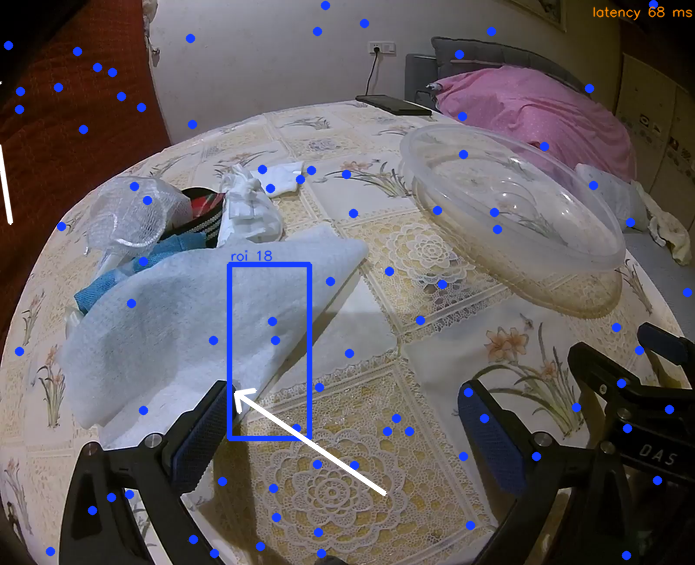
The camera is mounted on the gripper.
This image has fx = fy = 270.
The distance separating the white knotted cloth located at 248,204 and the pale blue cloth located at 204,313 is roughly 83mm.
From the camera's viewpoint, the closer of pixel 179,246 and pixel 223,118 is pixel 179,246.
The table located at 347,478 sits 93mm from the camera.
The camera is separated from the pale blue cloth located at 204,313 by 110mm.
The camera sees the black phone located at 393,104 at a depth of 390mm.
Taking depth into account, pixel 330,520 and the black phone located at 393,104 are 561mm apart.
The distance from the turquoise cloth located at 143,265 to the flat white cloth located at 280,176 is 145mm.
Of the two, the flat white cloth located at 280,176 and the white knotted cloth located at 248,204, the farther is the flat white cloth.
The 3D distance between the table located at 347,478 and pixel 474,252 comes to 154mm.
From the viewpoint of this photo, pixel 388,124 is 322mm away.
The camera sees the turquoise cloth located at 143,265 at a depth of 111mm.
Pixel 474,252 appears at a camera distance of 165mm.
